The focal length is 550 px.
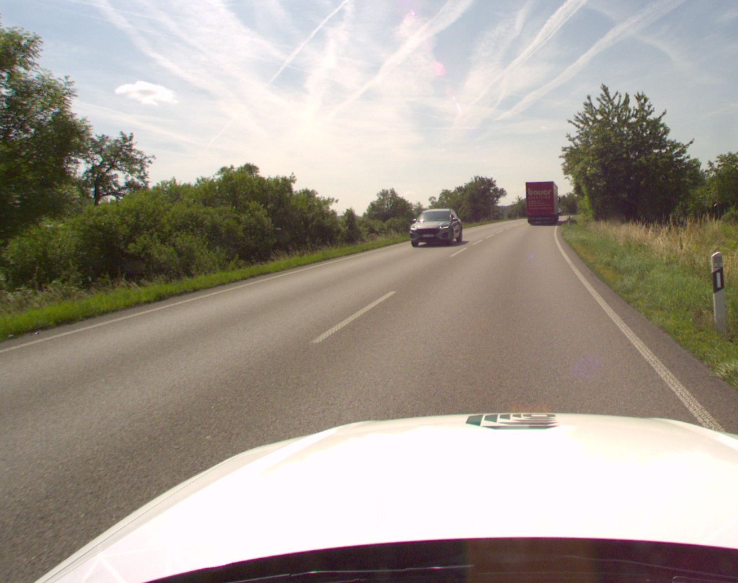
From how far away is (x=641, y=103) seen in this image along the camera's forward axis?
30662 millimetres

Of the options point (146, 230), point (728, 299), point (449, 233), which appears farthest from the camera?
point (146, 230)

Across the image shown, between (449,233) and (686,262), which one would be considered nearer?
(686,262)

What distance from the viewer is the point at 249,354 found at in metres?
6.53

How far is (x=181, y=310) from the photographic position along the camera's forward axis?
10058 mm

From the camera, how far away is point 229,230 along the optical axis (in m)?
25.3

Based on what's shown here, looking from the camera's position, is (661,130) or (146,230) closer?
(146,230)

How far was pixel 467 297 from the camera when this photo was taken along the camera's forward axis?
370 inches

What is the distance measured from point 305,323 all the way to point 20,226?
14.4m

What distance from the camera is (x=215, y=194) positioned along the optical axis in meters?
28.0

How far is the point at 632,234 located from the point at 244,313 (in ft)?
44.7

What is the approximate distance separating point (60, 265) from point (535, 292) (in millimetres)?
21923

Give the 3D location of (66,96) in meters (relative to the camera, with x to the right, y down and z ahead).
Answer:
(-9.61, -6.49, 20.26)

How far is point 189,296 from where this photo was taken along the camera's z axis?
39.1 feet

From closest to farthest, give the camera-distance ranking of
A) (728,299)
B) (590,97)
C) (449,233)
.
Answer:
(728,299), (449,233), (590,97)

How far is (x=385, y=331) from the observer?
23.5 ft

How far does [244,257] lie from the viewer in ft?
84.1

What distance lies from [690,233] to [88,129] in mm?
19383

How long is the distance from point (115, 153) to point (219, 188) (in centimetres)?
1461

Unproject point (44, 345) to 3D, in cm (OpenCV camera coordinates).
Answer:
(-383, 57, 816)

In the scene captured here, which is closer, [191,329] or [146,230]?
[191,329]

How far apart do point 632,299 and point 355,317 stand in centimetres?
438

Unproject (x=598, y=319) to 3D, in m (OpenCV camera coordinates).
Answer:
(3.08, 0.42, 6.99)
